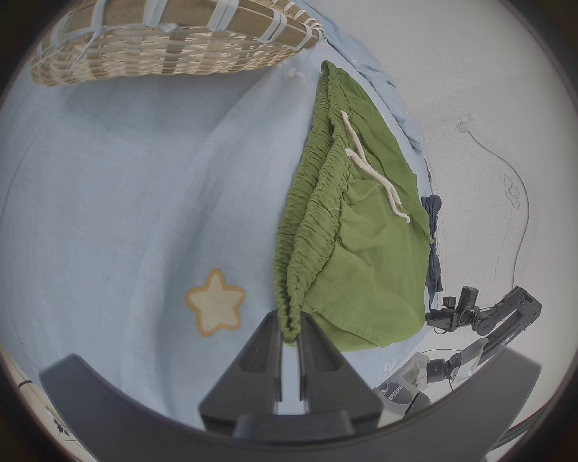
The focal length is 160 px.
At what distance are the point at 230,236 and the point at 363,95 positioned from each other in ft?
1.177

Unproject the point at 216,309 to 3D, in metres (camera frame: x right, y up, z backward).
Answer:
(-0.042, -0.046, -0.080)

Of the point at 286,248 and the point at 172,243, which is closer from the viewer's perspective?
the point at 172,243

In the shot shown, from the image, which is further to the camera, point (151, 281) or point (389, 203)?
point (389, 203)

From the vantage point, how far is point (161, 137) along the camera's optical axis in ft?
0.229

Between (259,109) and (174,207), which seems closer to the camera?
(174,207)

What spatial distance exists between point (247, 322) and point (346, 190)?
0.420 feet

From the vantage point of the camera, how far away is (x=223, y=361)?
0.246ft

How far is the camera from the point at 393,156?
0.193 meters

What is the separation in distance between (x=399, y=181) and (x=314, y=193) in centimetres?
19.4

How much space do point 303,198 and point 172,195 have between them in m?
0.085

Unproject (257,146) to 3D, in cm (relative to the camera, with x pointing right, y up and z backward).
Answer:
(-2.4, 6.4, -10.9)

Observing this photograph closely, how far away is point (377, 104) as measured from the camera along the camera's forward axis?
15.03 inches

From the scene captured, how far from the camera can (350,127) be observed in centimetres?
15.2

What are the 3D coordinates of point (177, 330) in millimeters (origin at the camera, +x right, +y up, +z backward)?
(-61, -54, -65)

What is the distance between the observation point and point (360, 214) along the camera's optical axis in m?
0.136

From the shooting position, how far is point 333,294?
106 mm

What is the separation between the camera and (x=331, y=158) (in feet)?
0.404

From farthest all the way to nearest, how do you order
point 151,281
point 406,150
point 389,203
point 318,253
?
point 406,150 > point 389,203 > point 318,253 > point 151,281

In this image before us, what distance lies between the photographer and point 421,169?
685 mm

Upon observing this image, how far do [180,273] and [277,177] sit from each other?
0.304 ft

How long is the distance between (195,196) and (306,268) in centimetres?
7.9

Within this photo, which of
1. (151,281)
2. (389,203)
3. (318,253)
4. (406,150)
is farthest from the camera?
(406,150)
